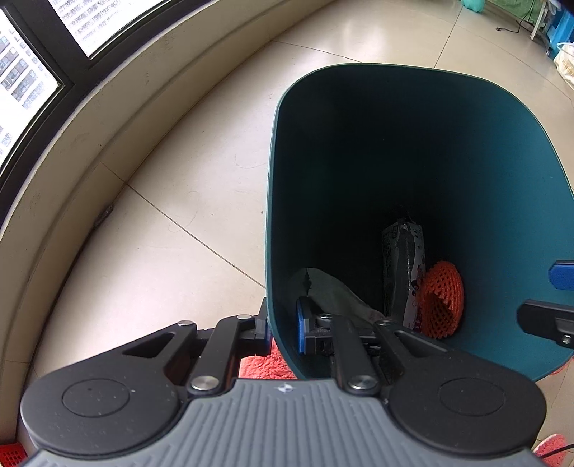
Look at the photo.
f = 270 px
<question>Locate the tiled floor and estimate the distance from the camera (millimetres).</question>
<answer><172, 200>, 491mm</answer>
